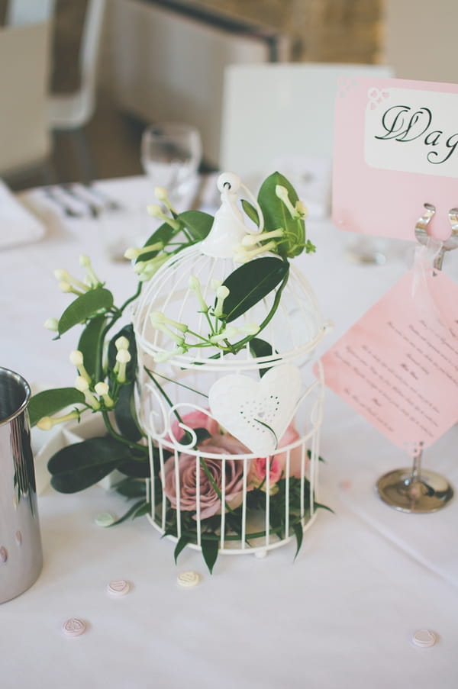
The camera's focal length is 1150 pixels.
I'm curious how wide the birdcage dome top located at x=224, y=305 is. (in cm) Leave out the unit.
13.8
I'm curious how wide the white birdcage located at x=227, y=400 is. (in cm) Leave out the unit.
14.3
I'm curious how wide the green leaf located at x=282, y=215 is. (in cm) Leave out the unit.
3.0
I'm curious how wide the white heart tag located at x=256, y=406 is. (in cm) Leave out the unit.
6.5
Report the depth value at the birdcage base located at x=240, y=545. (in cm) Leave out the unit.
90.5
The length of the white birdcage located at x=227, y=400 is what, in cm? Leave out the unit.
29.2
